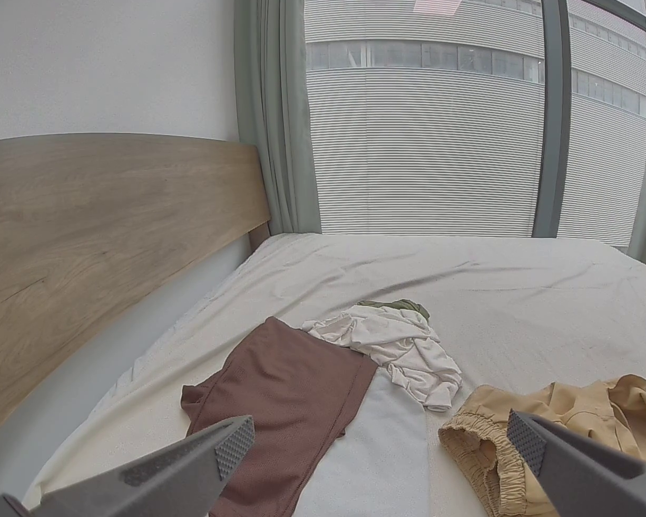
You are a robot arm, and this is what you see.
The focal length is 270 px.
depth of the point at <444, 260>
(in cm) Tell me briefly. About 95.8 cm from the camera.
Is distance camera to the point at <314, 365> smaller than 80 cm? Yes.
depth of the point at <592, 335>
(in cm) Answer in a sentence. It's about 43.2 cm away.
If I'm looking through this camera, how far away is the point at <536, 184> (cm)? Tell me briefly. About 129.2 cm.
Please report the distance between the lens and the point at <307, 139>. (in cm) Tell me briefly. Somewhere near 130.6 cm.
